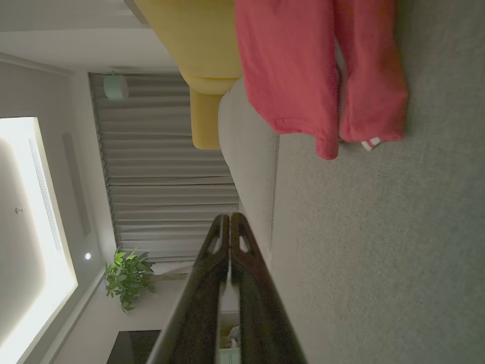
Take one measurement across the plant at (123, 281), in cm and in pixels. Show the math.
Physical size ≈ 59.8 cm
Edges: (106, 283), (151, 278)
Apparent size = √((151 − 106)² + (283 − 278)²) = 45 px
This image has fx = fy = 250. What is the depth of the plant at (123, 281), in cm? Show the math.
Depth = focal length × physical size / apparent size = 250 × 59.8 / 45 = 332.2 cm
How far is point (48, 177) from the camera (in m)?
2.807
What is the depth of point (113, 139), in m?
3.628
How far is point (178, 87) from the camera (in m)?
3.468
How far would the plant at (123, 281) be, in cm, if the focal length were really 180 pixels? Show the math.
Depth = focal length × physical size / apparent size = 180 × 59.8 / 45 = 239.2 cm
